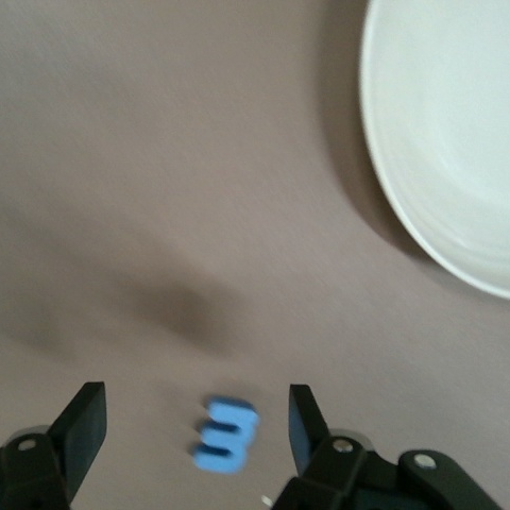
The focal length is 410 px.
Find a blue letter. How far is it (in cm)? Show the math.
Pixel: (226, 435)
Endpoints: (201, 428), (250, 443)
Apparent size = sqrt((250 - 201)^2 + (443 - 428)^2) = 51 px
Physical size ≈ 2.7 cm
Distance from the camera = focal length * physical size / apparent size = 410 * 2.7 / 51 = 21.7 cm
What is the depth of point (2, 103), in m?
0.17
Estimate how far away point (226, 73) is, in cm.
17.4
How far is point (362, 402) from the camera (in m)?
0.22
